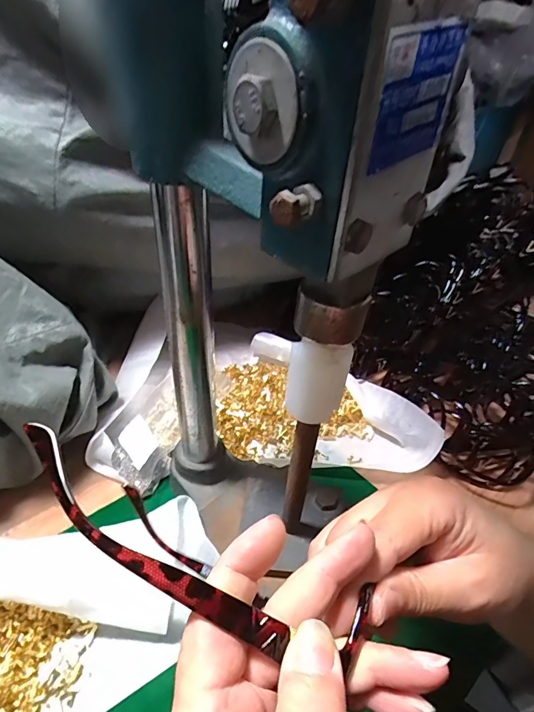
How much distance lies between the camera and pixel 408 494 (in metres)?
0.182

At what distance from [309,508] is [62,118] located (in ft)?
1.172

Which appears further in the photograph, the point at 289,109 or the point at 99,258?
the point at 99,258

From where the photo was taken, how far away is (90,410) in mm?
385

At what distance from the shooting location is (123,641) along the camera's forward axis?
0.271m

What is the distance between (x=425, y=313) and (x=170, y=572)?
49.1cm

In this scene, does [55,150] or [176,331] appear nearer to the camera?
[176,331]

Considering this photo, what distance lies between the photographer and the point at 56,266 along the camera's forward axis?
1.570ft

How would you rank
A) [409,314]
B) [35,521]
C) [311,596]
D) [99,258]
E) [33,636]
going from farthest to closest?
[409,314]
[99,258]
[35,521]
[33,636]
[311,596]

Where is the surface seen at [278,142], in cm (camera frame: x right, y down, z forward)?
(0.3, -6.2, 15.5)

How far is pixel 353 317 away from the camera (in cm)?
19.7

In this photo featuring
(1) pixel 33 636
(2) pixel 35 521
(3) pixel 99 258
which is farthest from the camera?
(3) pixel 99 258

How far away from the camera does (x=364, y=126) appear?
143 millimetres

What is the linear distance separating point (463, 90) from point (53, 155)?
0.448 m

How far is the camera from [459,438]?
16.74 inches

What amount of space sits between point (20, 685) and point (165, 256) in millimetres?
277

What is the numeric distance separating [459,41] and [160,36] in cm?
10.8

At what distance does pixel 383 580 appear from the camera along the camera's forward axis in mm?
154

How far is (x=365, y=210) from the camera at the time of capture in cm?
15.9

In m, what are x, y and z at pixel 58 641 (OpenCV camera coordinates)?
(-0.143, 0.196, 0.264)

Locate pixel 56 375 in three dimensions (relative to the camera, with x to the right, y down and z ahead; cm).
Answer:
(-17.8, 2.1, 37.4)

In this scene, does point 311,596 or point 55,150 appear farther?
point 55,150

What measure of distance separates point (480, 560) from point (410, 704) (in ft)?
0.228
